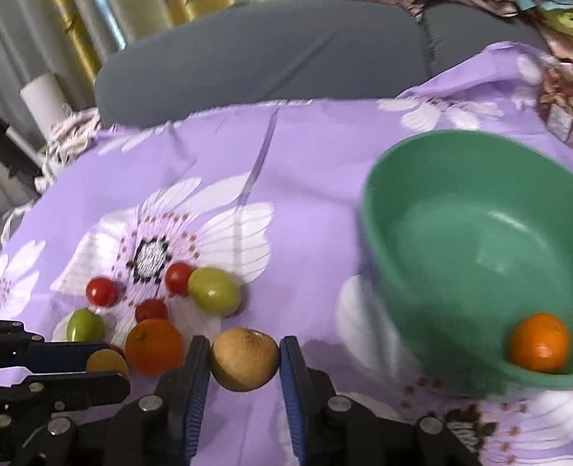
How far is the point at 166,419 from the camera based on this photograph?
66 mm

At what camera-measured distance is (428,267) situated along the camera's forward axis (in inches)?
8.58

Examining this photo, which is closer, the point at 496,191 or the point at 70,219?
the point at 496,191

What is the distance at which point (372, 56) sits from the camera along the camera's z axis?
1.573ft

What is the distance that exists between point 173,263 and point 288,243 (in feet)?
0.33

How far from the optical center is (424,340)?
129mm

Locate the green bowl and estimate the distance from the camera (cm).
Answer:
(495, 221), 22.9 cm

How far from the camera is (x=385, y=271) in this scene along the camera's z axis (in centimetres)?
13.6

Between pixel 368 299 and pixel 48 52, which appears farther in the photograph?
pixel 48 52

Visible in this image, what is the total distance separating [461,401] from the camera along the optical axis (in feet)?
0.46

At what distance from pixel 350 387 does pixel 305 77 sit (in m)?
0.53

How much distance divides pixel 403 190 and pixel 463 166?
0.07m

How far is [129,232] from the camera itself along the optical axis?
0.29 metres

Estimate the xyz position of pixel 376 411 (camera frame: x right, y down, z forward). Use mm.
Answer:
(48, 86, 129)

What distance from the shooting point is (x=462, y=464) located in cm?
4.8

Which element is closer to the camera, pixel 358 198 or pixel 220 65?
pixel 358 198

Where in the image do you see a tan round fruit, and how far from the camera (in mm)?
[246, 359], 101 mm

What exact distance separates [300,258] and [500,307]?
0.16 m

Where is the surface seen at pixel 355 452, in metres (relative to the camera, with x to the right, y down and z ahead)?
(0.018, 0.049, 0.056)
